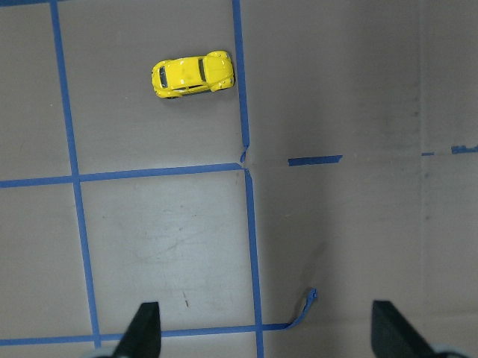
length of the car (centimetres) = 10.5
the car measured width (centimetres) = 4.4
